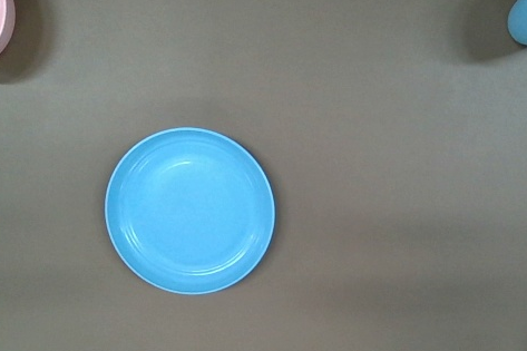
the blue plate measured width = 19.9cm
